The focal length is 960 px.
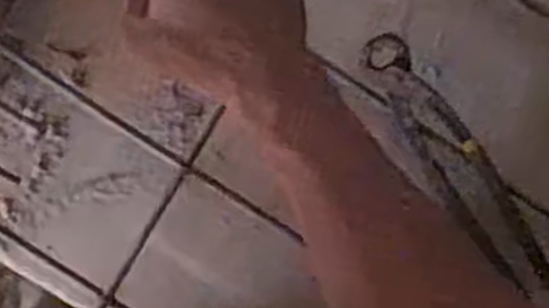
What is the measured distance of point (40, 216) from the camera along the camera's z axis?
0.680 m

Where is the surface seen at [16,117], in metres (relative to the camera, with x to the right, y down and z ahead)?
(-0.175, -0.025, 0.676)

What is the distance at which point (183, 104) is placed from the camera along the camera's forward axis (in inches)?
26.40

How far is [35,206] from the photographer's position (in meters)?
0.681

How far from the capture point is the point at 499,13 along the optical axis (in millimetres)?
677

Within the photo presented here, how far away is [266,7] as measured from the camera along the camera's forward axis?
500mm

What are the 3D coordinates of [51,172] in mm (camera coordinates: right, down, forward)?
(-153, 13, 680)

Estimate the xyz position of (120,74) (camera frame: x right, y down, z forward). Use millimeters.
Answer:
(-105, -54, 674)

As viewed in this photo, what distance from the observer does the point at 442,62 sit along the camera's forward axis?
0.680m

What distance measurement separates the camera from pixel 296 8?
1.663 feet

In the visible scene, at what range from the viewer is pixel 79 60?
26.57 inches

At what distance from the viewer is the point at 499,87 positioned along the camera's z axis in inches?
27.00
